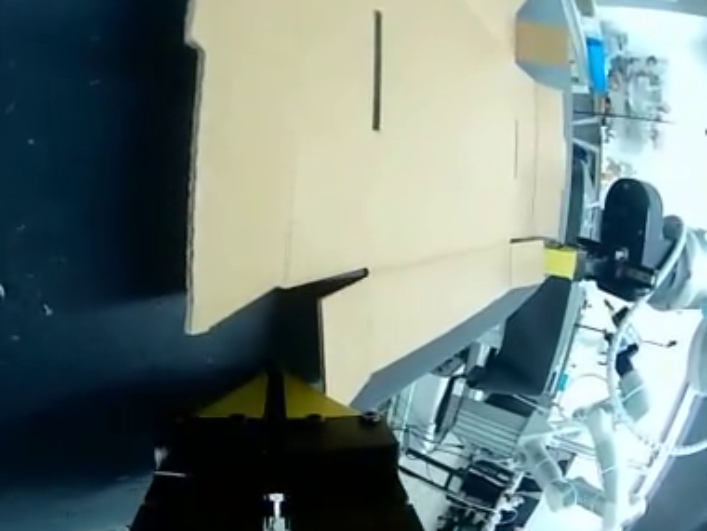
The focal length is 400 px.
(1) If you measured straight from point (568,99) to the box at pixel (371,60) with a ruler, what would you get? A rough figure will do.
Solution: roughly 627 millimeters
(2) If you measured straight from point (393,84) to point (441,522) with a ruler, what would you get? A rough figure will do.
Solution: roughly 5180 millimeters
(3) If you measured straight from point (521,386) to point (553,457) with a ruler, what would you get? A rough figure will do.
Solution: roughly 700 millimeters
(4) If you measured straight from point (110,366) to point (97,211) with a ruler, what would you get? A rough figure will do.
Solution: roughly 33 millimeters
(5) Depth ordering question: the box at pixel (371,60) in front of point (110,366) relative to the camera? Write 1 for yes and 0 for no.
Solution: 0
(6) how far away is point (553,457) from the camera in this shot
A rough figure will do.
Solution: roughly 1476 millimeters
